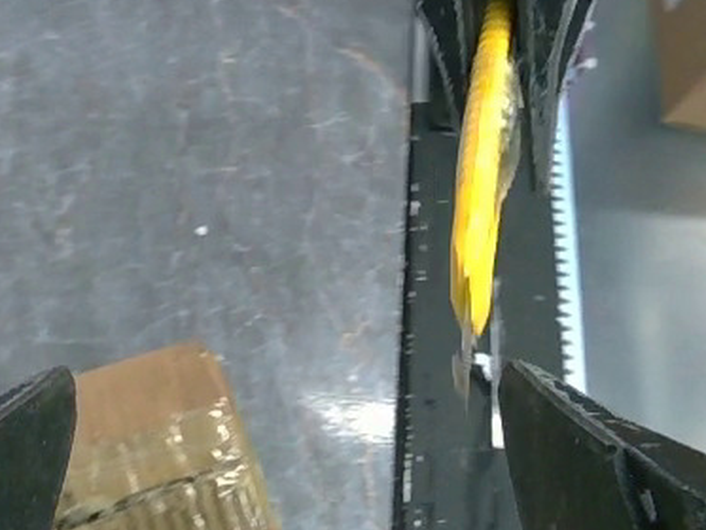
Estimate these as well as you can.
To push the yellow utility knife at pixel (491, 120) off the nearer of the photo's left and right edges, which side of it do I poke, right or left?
left
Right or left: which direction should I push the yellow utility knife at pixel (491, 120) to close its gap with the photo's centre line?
left
